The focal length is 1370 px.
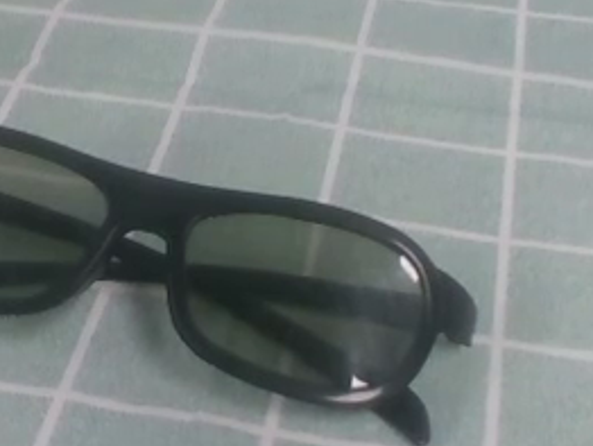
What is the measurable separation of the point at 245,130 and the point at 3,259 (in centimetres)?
9.2

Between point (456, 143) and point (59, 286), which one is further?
point (456, 143)

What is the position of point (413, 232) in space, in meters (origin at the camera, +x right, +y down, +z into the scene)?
(0.031, 0.002, 0.371)

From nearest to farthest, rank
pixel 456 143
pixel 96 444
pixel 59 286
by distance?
pixel 96 444 < pixel 59 286 < pixel 456 143

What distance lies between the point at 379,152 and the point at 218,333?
0.335 feet

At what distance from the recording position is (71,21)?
451 millimetres

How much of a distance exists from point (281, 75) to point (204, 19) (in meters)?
0.042

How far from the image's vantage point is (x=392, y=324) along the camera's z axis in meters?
0.320

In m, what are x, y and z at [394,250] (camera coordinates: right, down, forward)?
(0.023, 0.006, 0.326)

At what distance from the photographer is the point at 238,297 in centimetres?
32.5

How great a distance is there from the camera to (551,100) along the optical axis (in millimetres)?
429

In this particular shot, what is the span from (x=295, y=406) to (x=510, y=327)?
0.205ft

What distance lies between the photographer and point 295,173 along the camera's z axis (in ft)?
1.279

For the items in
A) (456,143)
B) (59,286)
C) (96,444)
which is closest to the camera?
(96,444)

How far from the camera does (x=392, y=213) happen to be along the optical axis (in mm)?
377

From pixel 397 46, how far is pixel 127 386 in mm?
178

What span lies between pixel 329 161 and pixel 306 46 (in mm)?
65

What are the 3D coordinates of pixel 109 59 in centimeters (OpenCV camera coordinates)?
(-5.9, -5.1, 43.3)

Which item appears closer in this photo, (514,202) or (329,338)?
(329,338)

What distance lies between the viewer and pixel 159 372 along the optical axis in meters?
0.321

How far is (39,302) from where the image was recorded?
0.337 meters

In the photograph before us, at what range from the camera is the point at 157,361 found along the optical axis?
0.325 meters

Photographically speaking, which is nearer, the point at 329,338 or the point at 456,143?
the point at 329,338
